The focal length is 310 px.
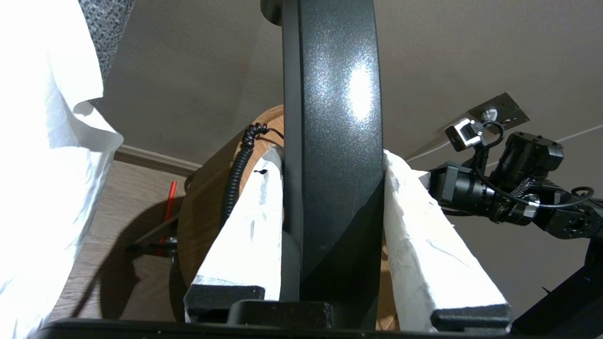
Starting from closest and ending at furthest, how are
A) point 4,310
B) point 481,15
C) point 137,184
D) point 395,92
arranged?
point 4,310 → point 481,15 → point 395,92 → point 137,184

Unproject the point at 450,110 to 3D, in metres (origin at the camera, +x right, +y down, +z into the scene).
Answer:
(0.354, -0.153, 0.741)

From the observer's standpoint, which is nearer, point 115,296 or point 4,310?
point 4,310

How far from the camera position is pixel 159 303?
2.659 ft

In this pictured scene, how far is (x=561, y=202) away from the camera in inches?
16.02

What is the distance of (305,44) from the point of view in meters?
0.095

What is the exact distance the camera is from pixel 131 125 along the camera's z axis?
2.261ft

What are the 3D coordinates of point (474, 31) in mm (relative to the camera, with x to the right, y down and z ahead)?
(296, -249, 532)

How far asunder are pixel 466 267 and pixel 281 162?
0.060 m

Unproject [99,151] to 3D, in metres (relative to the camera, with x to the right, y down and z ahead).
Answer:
(-0.163, -0.017, 0.239)

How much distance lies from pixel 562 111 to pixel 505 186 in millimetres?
577

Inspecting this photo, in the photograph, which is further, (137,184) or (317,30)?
(137,184)

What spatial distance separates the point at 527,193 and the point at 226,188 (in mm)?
400

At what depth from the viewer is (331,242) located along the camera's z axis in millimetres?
91

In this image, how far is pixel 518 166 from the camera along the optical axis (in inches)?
15.87

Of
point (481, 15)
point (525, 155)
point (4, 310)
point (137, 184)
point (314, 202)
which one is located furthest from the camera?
point (137, 184)

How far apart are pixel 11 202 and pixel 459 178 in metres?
0.464

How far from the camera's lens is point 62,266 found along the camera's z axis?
24.8 centimetres

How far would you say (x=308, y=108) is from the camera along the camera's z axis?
0.092m

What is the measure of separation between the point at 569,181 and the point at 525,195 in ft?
1.971

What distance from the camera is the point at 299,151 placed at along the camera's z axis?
9.2 cm

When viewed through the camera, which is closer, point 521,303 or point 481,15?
point 481,15

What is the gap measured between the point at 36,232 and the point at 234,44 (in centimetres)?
39.4
